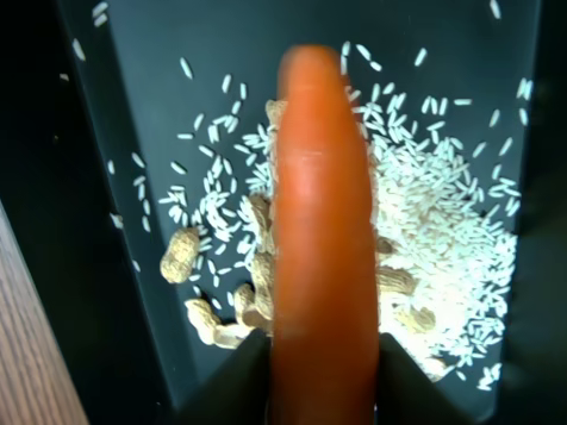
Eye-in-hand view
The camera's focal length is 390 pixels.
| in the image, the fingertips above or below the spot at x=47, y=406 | above |
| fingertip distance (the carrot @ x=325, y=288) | 1.0 in |
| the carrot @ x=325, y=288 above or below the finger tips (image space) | above |
